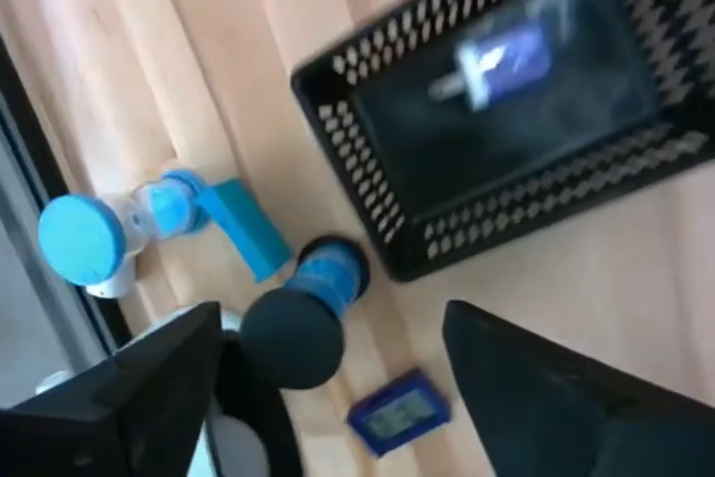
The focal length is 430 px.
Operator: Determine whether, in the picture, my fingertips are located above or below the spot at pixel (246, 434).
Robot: In the picture, the fingertips are above the spot at pixel (246, 434).
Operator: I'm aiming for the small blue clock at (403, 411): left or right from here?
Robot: Easy: right.
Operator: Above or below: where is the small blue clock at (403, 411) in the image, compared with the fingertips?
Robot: The small blue clock at (403, 411) appears below the fingertips in the image.
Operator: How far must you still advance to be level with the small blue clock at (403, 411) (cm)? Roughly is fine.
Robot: 12 cm forward.
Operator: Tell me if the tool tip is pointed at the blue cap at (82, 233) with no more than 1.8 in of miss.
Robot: no
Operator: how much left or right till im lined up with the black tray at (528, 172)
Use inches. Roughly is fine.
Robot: 4 in to the right to line up with the black tray at (528, 172).
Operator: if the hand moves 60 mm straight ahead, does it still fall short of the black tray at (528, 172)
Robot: yes
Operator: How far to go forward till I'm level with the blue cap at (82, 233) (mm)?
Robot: The blue cap at (82, 233) is 87 mm ahead.
